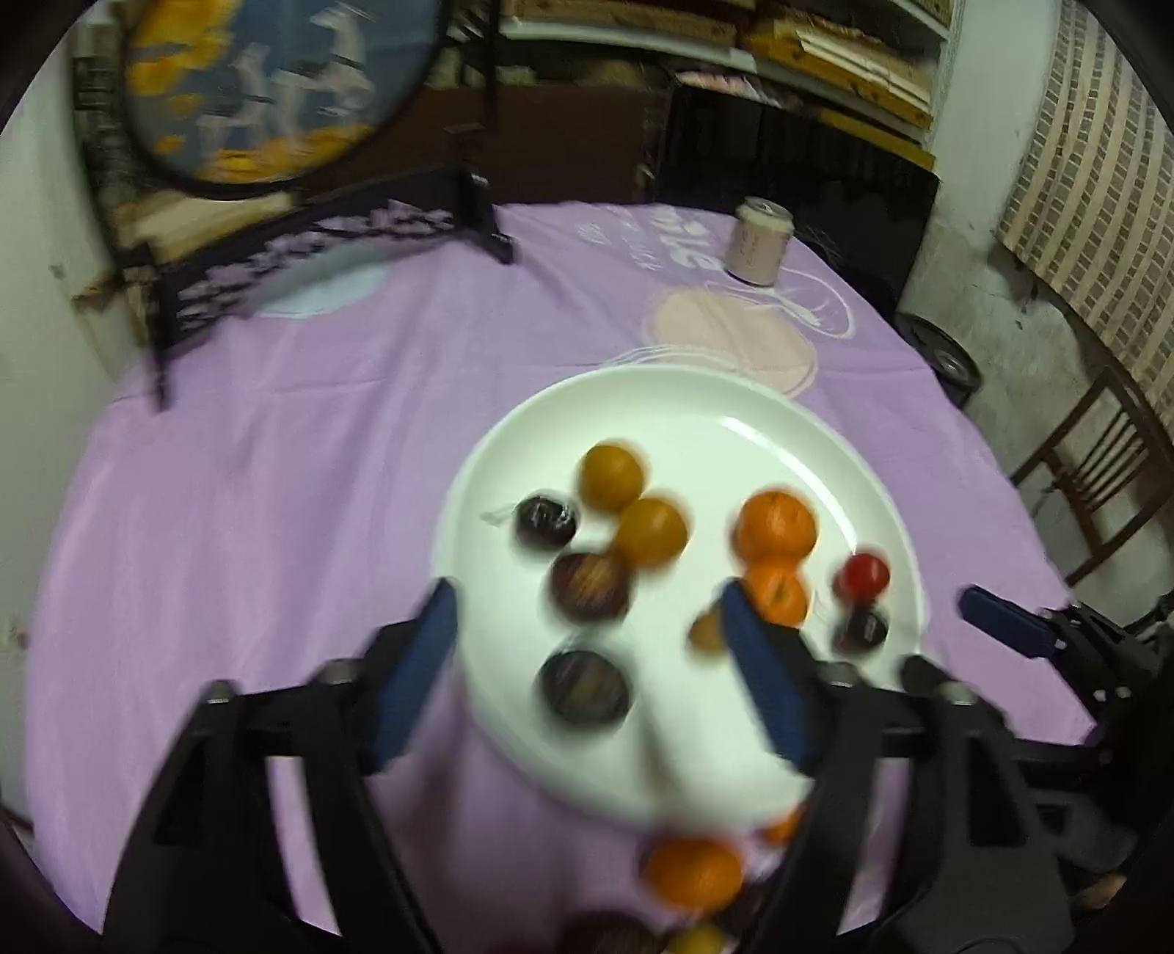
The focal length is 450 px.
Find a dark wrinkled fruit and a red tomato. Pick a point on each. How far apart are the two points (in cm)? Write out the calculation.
Dark wrinkled fruit: at (544, 521), depth: about 20.6 cm
Red tomato: at (862, 581), depth: about 19.7 cm
Gap across the image: about 16.6 cm
Depth gap = 20.6 - 19.7 = 0.9 cm
Distance = sqrt(gap across the image^2 + depth gap^2) = sqrt(16.6^2 + 0.9^2) = 16.6 cm
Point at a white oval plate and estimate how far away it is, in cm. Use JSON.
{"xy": [690, 759], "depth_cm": 16.4}
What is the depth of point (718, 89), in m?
0.75
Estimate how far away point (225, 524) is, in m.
0.20
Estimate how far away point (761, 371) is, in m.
0.34
